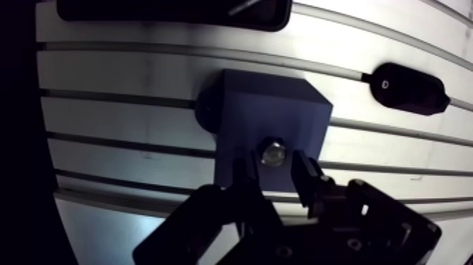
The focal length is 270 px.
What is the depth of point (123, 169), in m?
0.278
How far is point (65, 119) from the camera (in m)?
0.251
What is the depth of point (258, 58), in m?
0.233
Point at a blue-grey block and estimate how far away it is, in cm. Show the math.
Position in the image: (276, 107)
Opposite edges: (220, 127), (324, 137)
Apparent span = sqrt((324 - 220)^2 + (137 - 127)^2) = 104 px
Real span ≈ 7.2 cm
Distance from the camera = focal length * real span / apparent span = 270 * 7.2 / 104 = 18.7 cm
